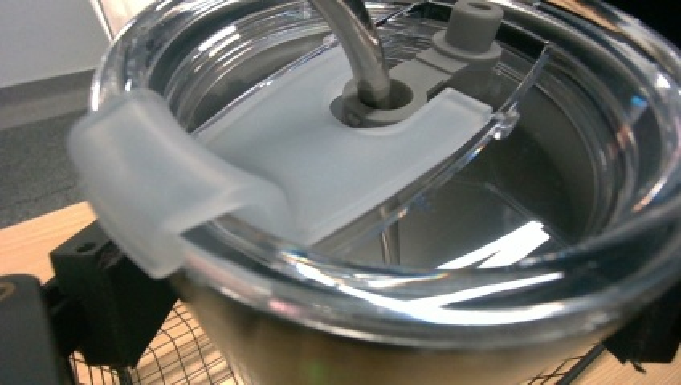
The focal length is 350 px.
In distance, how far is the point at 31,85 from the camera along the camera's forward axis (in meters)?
1.303

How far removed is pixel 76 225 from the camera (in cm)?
30.1

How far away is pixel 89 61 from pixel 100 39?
0.331 ft

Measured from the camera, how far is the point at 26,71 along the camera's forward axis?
48.57 inches

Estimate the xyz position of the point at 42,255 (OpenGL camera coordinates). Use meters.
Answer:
(-0.244, -0.052, -0.283)

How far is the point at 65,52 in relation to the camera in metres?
1.254

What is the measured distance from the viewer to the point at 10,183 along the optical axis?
1.028m

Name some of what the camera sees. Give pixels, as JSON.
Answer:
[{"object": "clear lid", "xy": [386, 161]}, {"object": "metal straw", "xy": [362, 48]}]

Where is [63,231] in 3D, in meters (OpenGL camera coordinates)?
(-0.238, -0.034, -0.297)

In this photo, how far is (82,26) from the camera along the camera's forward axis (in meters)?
1.231

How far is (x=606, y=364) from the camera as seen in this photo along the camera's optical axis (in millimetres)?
248

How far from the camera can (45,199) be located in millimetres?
1002

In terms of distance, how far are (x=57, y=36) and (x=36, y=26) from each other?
0.056m
